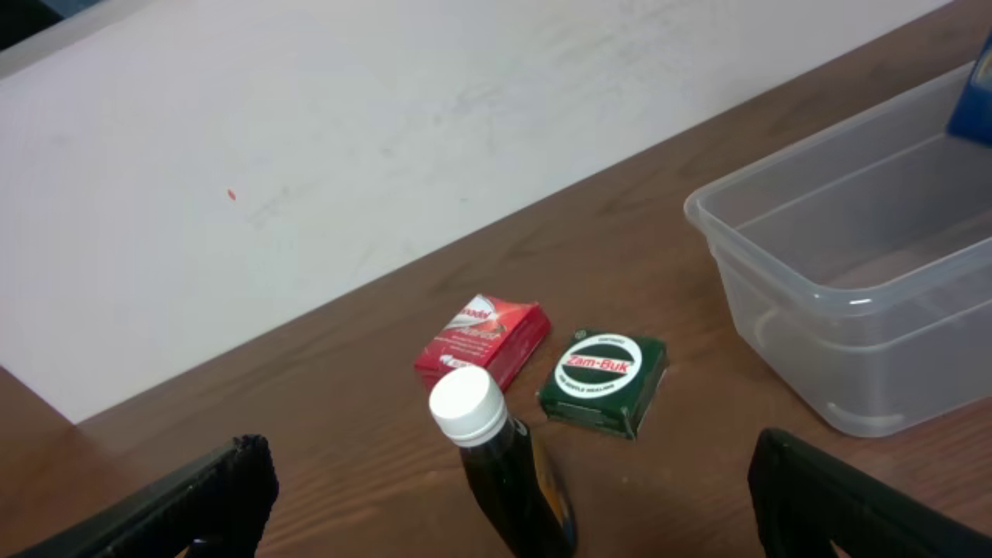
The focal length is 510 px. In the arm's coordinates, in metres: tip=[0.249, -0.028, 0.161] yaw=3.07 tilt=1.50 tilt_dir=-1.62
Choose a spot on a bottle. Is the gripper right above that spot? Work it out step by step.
Bottle: pixel (521, 498)
Where the gripper would land: below the image
Error right in the image ~ -0.035 m
Error up in the image ~ 0.079 m
Image right, in the arm's axes = (cos(yaw), sin(yaw)) = (cos(3.07), sin(3.07)) = (-0.997, 0.072)
Image up, in the arm's axes = (-sin(yaw), cos(yaw)) = (-0.072, -0.997)
Move = error right * image right + error up * image up = -0.035 * (-0.997, 0.072) + 0.079 * (-0.072, -0.997) = (0.029, -0.081) m
New position = tip + move = (0.249, -0.028) + (0.029, -0.081) = (0.278, -0.109) m
Distance to move = sqrt(0.029**2 + (-0.081)**2) = 0.086 m
Lined up (within 0.02 m)? 0.086 >= 0.02, so no
